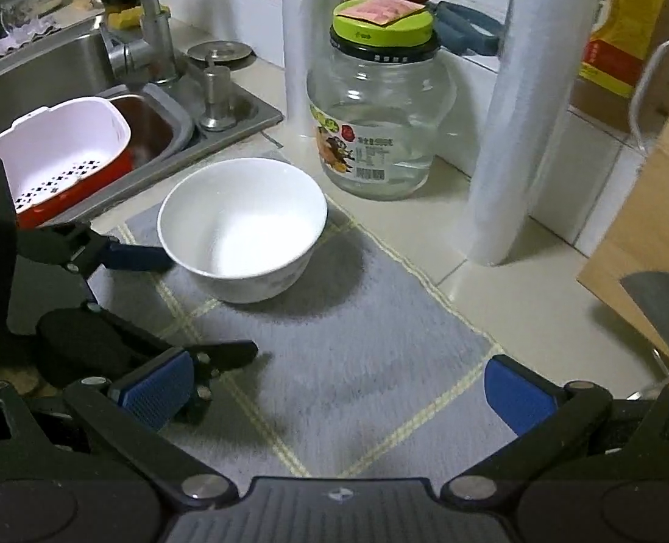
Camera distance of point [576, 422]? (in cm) The camera is separated from point [576, 422] by 7.3 cm.
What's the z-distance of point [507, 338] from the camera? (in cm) From where the picture was taken, point [507, 338] is about 28.8 cm away.
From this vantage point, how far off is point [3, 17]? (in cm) The camera is separated from point [3, 17] by 65.5 cm.
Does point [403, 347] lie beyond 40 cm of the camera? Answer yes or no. no
